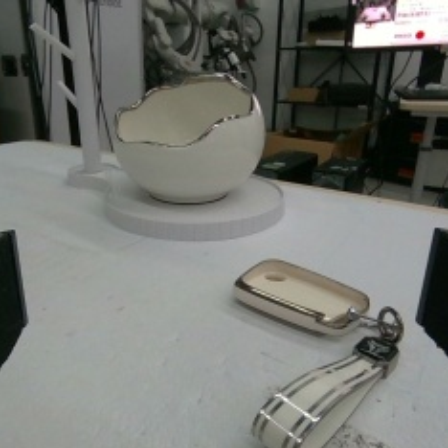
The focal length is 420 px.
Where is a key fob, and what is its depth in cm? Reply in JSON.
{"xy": [301, 293], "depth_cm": 23.0}
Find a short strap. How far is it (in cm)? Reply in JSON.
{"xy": [320, 403], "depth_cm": 15.0}
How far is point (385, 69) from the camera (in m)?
2.74
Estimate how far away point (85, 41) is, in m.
0.41
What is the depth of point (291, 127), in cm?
302.2
